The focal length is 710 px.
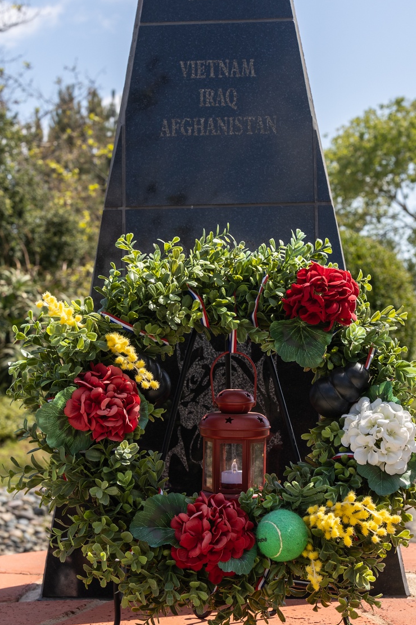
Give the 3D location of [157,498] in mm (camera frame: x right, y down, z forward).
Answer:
(-146, 540, 2092)

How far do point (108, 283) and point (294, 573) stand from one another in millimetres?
1043

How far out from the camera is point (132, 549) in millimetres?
2045

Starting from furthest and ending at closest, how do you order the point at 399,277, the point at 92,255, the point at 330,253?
1. the point at 92,255
2. the point at 399,277
3. the point at 330,253

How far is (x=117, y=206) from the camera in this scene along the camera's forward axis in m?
3.09

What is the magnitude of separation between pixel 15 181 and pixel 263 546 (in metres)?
12.0

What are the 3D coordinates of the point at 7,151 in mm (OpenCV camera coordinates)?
(-3671, -2957, 12972)

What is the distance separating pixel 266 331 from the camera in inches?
90.5

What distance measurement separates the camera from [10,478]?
2.16 metres

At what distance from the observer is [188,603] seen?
227 cm

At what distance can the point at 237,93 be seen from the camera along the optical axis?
10.2 ft

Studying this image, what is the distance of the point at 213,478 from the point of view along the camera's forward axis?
7.74 feet

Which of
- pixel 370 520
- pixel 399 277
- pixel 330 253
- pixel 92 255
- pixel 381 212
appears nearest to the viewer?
pixel 370 520

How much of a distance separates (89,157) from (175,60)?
44.1ft

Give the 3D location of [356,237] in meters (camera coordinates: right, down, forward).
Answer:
(2.25, -1.14, 10.70)

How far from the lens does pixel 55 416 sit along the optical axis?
2084 millimetres

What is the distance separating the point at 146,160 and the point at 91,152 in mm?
13547

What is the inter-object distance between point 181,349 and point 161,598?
119 cm

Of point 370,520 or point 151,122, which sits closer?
point 370,520

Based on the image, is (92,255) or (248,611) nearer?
(248,611)

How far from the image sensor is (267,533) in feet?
6.54

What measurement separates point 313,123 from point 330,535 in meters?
1.84

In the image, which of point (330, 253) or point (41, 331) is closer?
point (41, 331)
